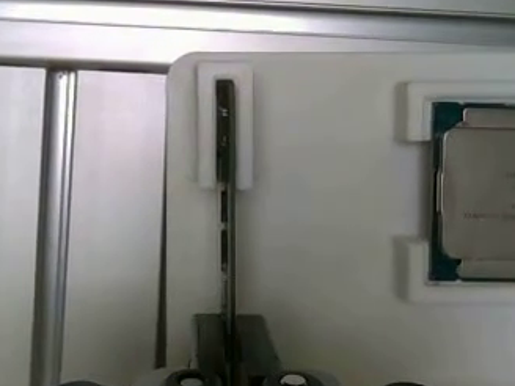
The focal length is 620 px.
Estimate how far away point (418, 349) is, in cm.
18.8
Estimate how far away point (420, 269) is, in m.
0.181
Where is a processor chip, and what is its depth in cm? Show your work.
Location: (511, 189)
Edges: (508, 280), (512, 106)
Span in pixels = √((512 − 508)² + (280 − 106)²) = 174 px
Real span ≈ 5.1 cm
Depth = focal length × real span / span in pixels = 620 × 5.1 / 174 = 18.2 cm
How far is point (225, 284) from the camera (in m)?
0.181
